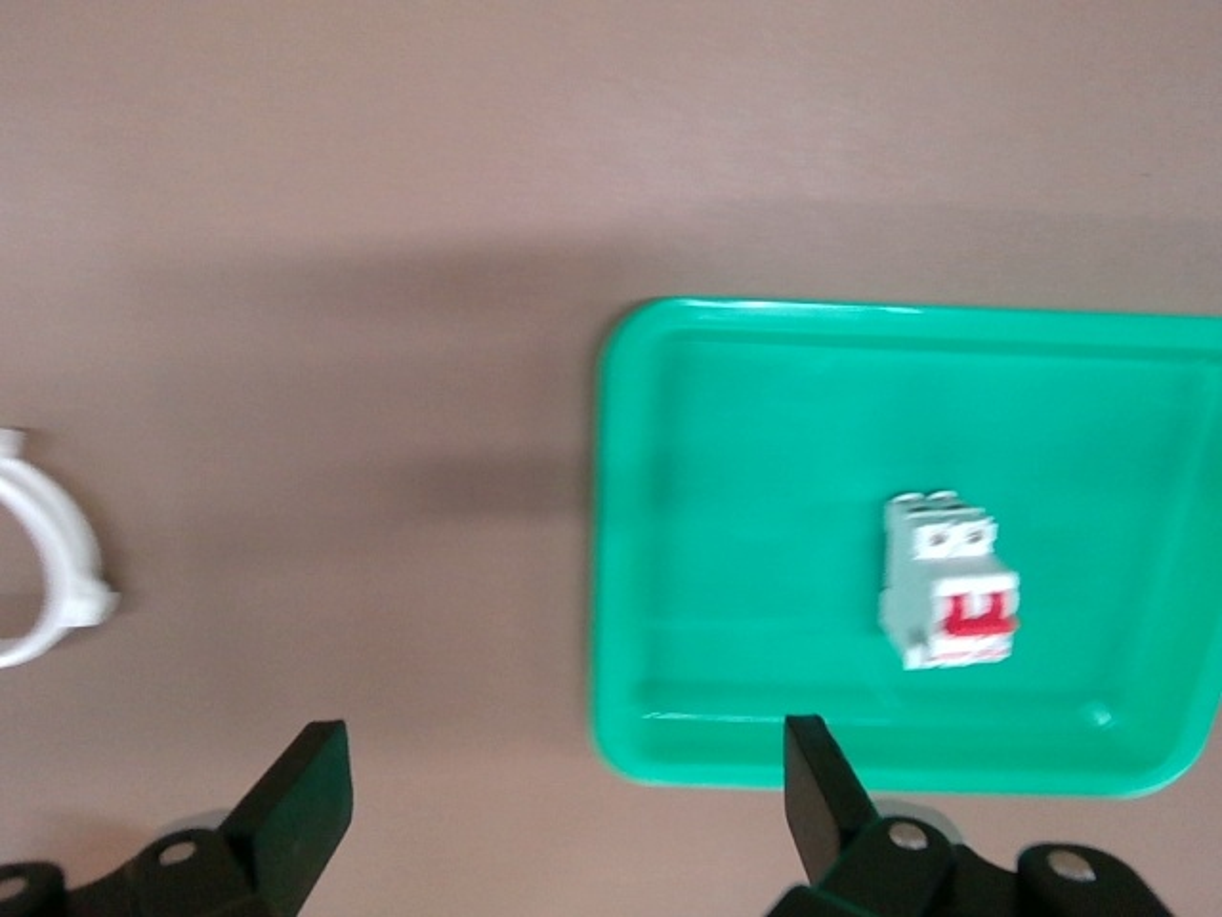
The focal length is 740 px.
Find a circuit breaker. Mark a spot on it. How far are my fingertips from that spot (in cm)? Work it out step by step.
Where the fingertips would meet: at (566, 730), depth ≈ 16.4 cm
Circuit breaker: at (948, 581), depth ≈ 32.9 cm
Forward = object depth - fingertip depth = 32.9 - 16.4 = 16.5 cm
Right of the fingertips ≈ 15.9 cm
Down from the fingertips ≈ -0.6 cm
Total distance = √(forward² + right² + down²) = √(16.5² + 15.9² + (-0.6)²) = 22.9 cm
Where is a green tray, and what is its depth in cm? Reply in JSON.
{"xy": [669, 574], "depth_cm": 39.8}
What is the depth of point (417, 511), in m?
0.388
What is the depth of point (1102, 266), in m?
0.348
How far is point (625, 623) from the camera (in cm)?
38.2
